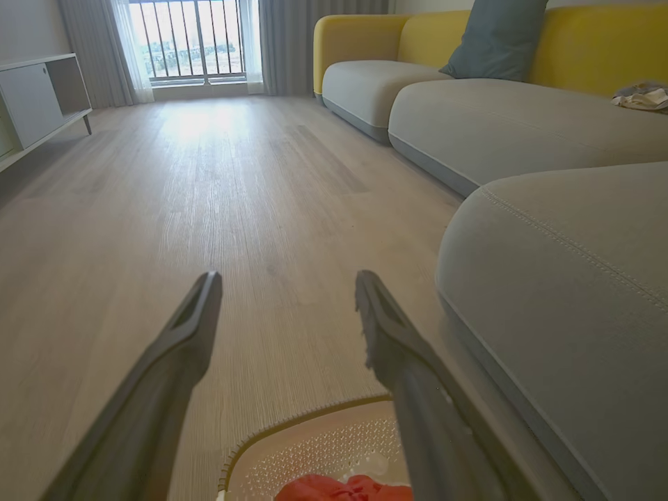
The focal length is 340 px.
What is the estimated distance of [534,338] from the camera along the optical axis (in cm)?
50.3

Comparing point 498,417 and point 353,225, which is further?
point 353,225

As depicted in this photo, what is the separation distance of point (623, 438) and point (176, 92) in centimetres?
361.0

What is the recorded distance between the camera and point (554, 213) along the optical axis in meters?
0.507

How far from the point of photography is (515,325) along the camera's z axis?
53.2 cm

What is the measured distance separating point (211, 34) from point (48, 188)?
2.328 m

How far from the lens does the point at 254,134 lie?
6.832ft

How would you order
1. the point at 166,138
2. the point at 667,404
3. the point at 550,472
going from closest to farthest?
the point at 667,404, the point at 550,472, the point at 166,138

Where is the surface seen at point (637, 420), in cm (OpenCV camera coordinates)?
(31.6, 17.8, 37.7)

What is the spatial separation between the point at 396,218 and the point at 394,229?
72 mm

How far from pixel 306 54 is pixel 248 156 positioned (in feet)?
6.588

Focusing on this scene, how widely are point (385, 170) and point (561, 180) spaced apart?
1039 millimetres

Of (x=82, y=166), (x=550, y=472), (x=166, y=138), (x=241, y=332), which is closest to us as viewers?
(x=550, y=472)

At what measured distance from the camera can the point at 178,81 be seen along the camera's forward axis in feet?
10.017

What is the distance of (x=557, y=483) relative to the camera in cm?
53.4

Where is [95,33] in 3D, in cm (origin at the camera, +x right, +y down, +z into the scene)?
(-192.8, -177.2, 247.6)

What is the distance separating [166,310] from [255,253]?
304 mm

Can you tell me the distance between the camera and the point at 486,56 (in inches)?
62.59

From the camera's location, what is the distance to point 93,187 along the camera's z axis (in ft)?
4.614

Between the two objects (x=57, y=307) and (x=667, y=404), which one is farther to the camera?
(x=57, y=307)

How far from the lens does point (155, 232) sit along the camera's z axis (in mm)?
1102

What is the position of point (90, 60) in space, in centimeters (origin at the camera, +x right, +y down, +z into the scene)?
(-202.5, -159.4, 256.0)
